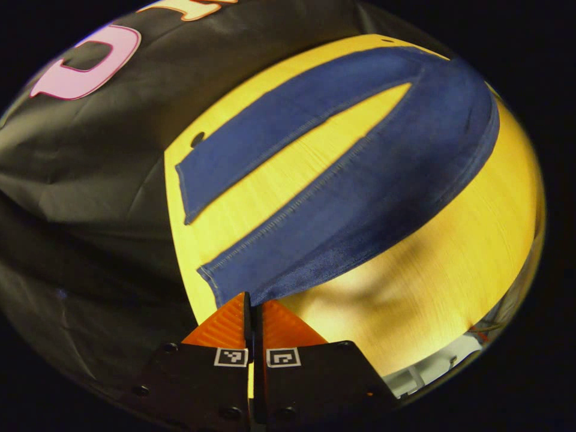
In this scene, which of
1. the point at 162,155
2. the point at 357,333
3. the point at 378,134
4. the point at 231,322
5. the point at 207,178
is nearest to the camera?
the point at 231,322

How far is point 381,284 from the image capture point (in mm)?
166

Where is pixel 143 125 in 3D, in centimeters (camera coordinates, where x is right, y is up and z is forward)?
(-38.3, 29.4, 35.9)

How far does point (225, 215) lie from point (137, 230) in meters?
0.570

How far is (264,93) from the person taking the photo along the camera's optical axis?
395 mm

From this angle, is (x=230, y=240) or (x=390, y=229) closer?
(x=390, y=229)

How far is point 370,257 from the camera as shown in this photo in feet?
0.588

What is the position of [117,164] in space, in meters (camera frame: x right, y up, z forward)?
(-0.506, 0.188, 0.390)

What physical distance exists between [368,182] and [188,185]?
1.153ft

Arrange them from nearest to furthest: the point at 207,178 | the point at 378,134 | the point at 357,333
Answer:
the point at 357,333 → the point at 378,134 → the point at 207,178

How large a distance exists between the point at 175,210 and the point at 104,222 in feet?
1.359

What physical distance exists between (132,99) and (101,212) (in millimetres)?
448

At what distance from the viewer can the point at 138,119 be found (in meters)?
0.332

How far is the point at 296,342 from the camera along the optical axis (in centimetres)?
7.2

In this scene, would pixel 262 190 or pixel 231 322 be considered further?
pixel 262 190

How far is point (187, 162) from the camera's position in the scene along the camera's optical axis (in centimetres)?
41.4

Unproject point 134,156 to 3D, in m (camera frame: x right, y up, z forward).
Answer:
(-0.457, 0.213, 0.422)

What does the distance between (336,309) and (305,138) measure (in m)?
0.273

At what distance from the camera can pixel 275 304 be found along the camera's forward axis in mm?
113

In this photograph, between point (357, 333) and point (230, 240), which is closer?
point (357, 333)

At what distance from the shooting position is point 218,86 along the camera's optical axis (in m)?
0.419

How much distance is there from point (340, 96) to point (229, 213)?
0.317 meters

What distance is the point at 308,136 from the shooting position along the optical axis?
283 mm
